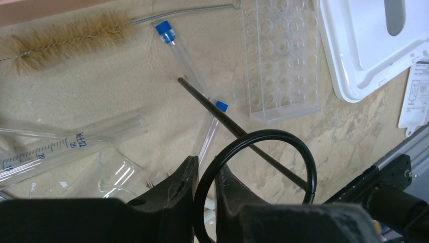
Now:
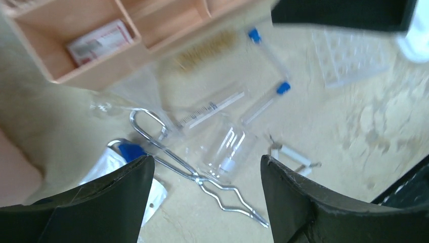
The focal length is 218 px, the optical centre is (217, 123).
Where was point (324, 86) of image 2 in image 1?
[248, 115]
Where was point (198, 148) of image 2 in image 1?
[55, 185]
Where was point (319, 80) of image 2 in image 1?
[244, 106]
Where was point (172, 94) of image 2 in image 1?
[9, 100]
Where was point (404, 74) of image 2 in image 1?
[333, 112]
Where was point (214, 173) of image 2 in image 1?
hidden
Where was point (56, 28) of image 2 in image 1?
out of view
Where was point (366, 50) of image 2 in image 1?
[302, 79]
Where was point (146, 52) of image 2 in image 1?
out of view
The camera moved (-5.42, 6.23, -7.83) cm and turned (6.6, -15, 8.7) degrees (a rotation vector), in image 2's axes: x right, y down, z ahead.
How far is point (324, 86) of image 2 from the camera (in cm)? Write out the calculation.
Same point in image 1: (248, 115)
Lens distortion: small
Corrected for the turn = (248, 115) rotated by (-6.6, 15, -8.7) degrees = (310, 131)
Parallax in y = 131 − 86 = 45 px
Pixels from centre = 131 − 123 = 8 px
Depth = (focal length × move down − pixels from centre × move ahead) ÷ parallax = (218 × 6.23 − 8 × (-7.83)) ÷ 45 = (1358.14 − (-62.64)) ÷ 45 = 1420.78 ÷ 45 = 31.6 cm
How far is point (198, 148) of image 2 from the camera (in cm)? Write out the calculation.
Same point in image 1: (55, 185)
Lens distortion: small
Corrected for the turn = (55, 185) rotated by (-6.6, 15, -8.7) degrees = (137, 220)
Parallax in y = 220 − 148 = 72 px
Pixels from centre = 220 − 123 = 97 px
Depth = (focal length × move down − pixels from centre × move ahead) ÷ parallax = (218 × 6.23 − 97 × (-7.83)) ÷ 72 = (1358.14 − (-759.51)) ÷ 72 = 2117.65 ÷ 72 = 29.4 cm
